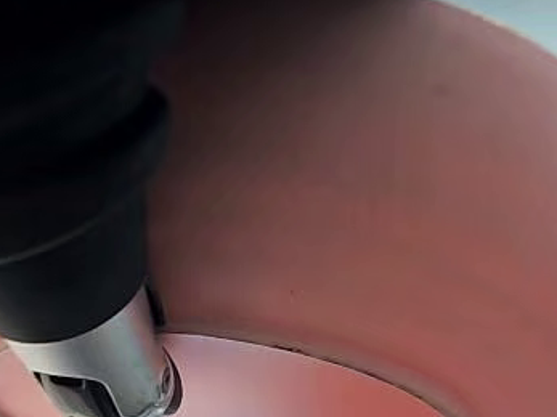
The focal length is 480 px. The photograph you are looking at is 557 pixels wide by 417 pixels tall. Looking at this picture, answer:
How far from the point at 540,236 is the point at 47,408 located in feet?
0.447

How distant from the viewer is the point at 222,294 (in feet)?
0.273

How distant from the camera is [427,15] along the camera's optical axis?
3.48 inches

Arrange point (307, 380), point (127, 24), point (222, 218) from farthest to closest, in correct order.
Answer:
point (307, 380) > point (222, 218) > point (127, 24)

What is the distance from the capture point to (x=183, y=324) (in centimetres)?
8.6

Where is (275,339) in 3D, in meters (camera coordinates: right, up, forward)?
(-0.001, -0.025, 0.091)

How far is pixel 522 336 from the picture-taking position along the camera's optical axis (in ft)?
0.335

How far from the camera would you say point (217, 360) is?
5.50 inches

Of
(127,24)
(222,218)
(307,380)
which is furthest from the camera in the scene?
(307,380)

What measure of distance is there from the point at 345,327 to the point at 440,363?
0.024 m

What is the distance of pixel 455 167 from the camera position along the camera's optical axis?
0.289ft

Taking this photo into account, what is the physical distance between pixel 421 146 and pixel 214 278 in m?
0.040

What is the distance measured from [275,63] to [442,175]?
3.3 centimetres

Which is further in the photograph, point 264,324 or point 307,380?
point 307,380

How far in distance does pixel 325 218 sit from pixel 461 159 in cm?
2.5

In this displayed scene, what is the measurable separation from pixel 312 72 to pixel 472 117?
0.094 feet

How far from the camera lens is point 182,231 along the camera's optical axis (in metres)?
0.079

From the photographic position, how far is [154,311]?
0.277 ft

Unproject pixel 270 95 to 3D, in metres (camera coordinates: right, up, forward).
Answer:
(-0.002, 0.017, 0.079)

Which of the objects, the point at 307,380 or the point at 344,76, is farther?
the point at 307,380

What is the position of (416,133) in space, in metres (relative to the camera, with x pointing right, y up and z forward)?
(0.022, 0.012, 0.086)

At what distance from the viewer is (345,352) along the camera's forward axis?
0.311 ft

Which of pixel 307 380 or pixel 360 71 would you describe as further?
pixel 307 380
